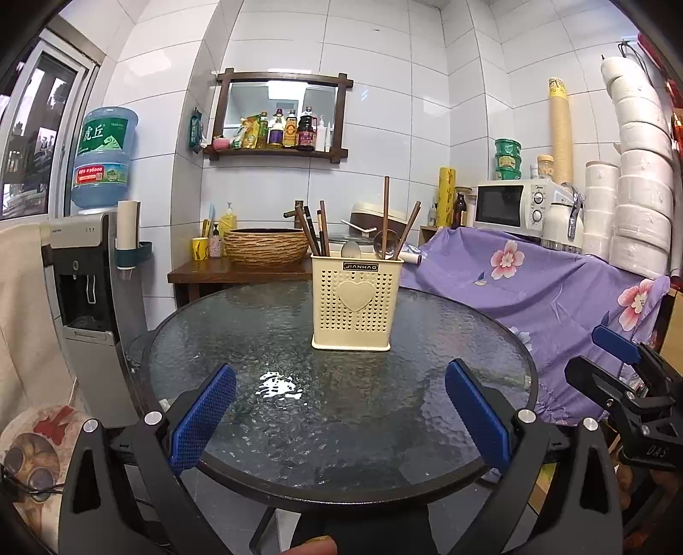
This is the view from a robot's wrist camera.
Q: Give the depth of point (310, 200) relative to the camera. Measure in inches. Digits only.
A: 54.1
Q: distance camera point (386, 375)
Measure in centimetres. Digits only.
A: 36.9
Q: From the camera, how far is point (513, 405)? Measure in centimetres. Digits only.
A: 28.1
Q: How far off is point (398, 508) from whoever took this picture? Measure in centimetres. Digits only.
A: 16.6
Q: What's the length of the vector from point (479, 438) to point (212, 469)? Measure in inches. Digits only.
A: 9.0
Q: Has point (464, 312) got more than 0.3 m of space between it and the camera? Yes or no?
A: Yes
